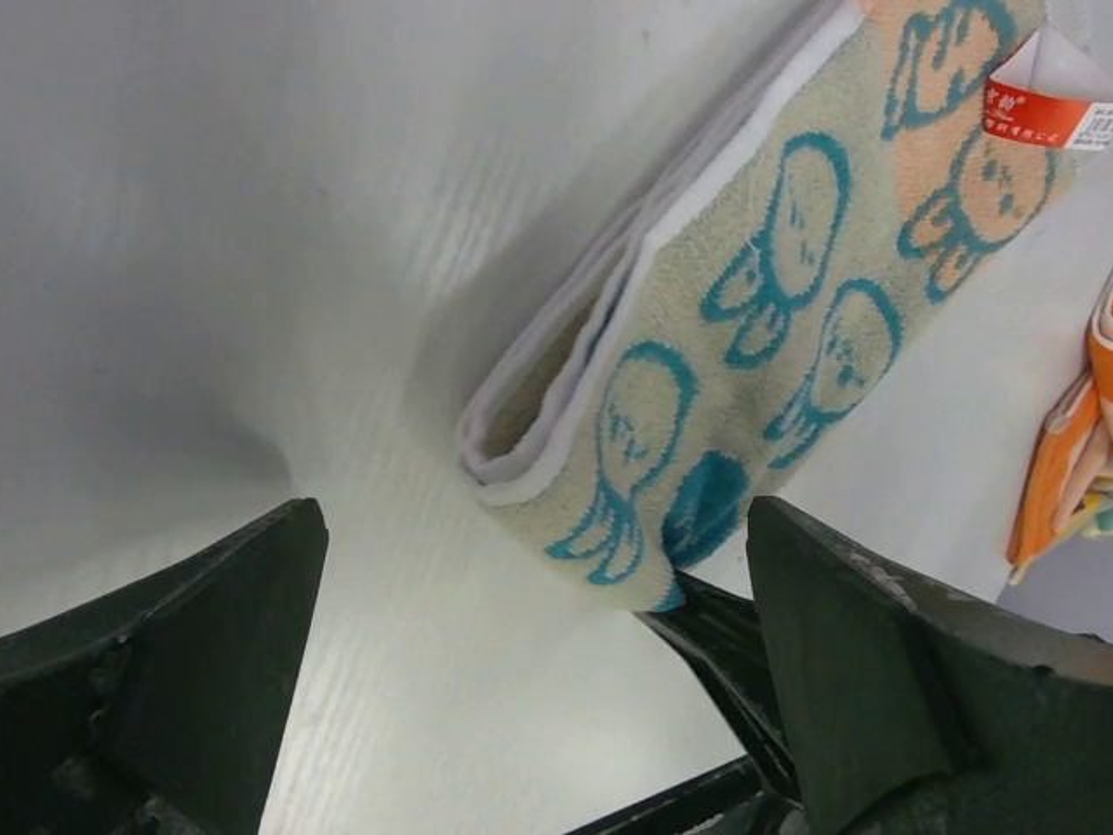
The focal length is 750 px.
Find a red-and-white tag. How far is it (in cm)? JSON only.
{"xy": [1054, 105], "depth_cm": 23.5}
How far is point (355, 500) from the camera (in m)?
0.164
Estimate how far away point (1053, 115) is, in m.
0.238
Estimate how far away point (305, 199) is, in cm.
13.0
